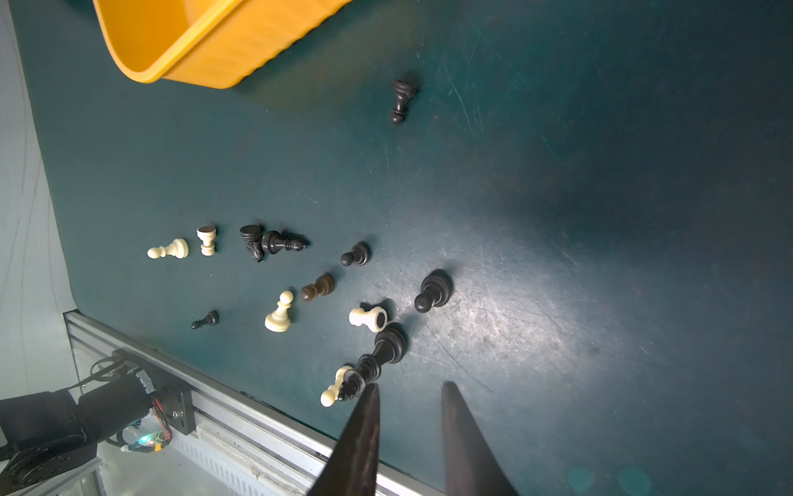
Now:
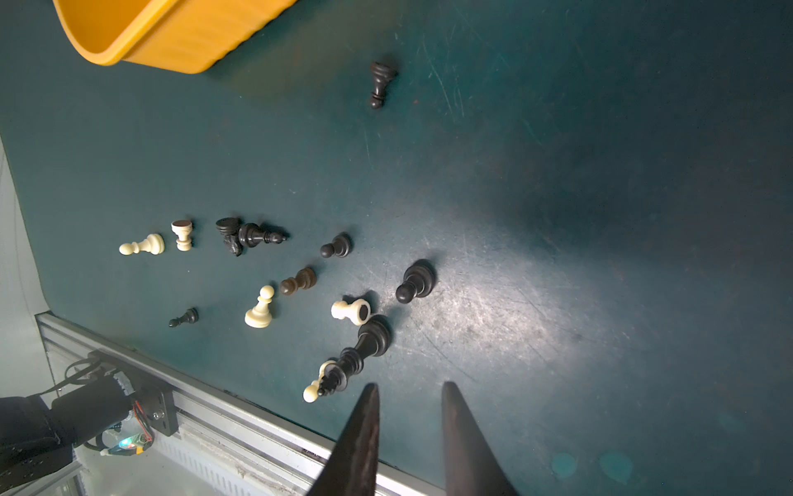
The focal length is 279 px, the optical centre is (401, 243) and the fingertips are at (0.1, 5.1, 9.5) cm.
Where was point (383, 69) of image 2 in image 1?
[405, 87]
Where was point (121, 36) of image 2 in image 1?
[162, 57]
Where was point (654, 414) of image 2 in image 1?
[673, 430]
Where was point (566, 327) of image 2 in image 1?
[583, 340]
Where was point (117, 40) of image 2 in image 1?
[158, 60]
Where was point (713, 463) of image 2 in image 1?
[735, 483]
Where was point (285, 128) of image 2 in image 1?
[308, 141]
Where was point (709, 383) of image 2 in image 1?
[730, 401]
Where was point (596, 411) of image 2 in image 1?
[613, 425]
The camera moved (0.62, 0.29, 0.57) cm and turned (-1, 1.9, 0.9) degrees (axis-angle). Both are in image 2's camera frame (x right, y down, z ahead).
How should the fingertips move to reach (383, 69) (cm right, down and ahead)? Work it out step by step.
Match in image 1: (405, 87)
Lens distortion: small, but non-square pixels can throw off triangulation
Depth ≈ 16.8 cm
Right of the camera ≈ -1.1 cm
Down from the camera ≈ -9.8 cm
From the fingertips = (right, down, depth) − fingertips = (-1.1, -9.8, 16.8) − (0.1, 5.1, 9.5) = (-1.2, -14.9, 7.3) cm
Between the fingers? no
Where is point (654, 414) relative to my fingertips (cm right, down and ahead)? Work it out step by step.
Match in image 1: (673, 430)
Lens distortion: small
Without the rotation = (673, 430) rotated by (1, -1.9, -0.9) degrees = (655, 413)
Parallax in x = 655 − 654 = 1 px, too small to triangulate
Depth ≈ 15.1 cm
Right of the camera ≈ 13.7 cm
Down from the camera ≈ 8.7 cm
From the fingertips = (right, down, depth) − fingertips = (13.7, 8.7, 15.1) − (0.1, 5.1, 9.5) = (13.6, 3.6, 5.6) cm
Between the fingers? no
